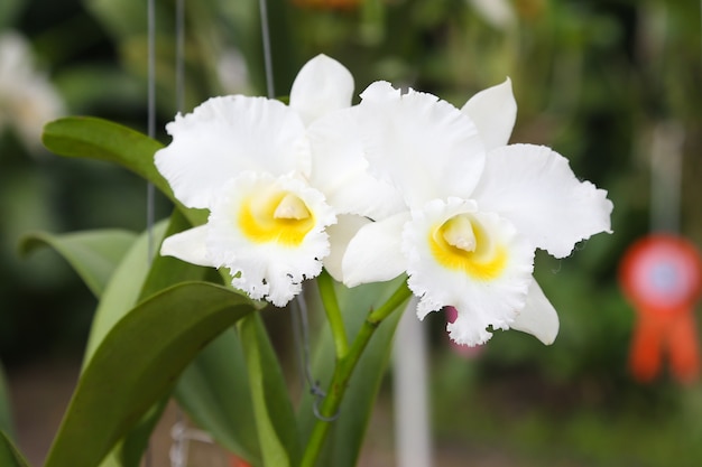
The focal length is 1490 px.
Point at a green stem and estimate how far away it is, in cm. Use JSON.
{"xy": [333, 314], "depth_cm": 70.1}
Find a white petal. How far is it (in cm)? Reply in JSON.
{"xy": [230, 146], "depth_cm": 67.6}
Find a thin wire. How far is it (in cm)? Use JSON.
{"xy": [305, 355], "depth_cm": 76.8}
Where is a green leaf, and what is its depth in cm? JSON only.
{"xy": [112, 150], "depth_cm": 71.9}
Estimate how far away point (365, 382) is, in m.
0.784
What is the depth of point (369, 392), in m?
0.782
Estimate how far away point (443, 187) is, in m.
0.654
